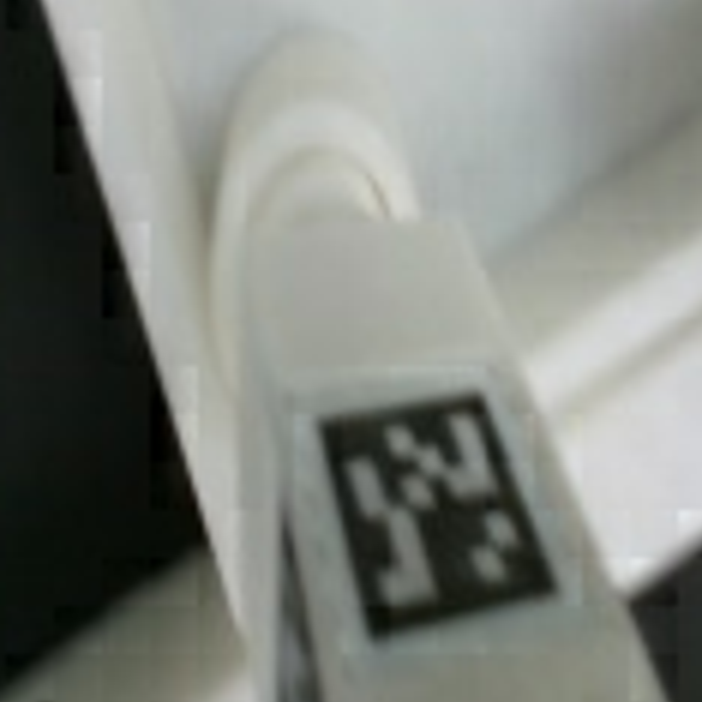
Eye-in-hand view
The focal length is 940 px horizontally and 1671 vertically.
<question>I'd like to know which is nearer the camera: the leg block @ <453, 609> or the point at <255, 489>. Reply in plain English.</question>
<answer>The leg block @ <453, 609> is nearer the lens.</answer>
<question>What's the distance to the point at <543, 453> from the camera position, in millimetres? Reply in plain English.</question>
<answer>I'd say 104 mm.</answer>
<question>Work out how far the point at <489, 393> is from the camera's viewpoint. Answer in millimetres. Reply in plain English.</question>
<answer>It's roughly 109 mm from the lens.</answer>
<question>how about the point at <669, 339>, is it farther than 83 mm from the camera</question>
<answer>yes</answer>
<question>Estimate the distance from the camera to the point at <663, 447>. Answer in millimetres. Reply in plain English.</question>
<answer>Close to 154 mm.</answer>
